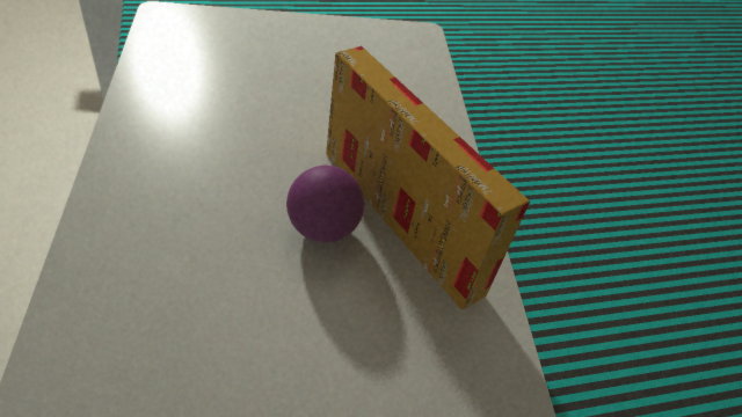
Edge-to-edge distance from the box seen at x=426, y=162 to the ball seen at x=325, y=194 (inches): 0.8 in
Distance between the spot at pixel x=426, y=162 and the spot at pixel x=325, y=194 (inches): 3.1 in
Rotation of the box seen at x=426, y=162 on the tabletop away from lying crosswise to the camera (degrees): 56 deg
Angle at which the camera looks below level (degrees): 46 deg
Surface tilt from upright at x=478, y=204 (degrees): 0 deg
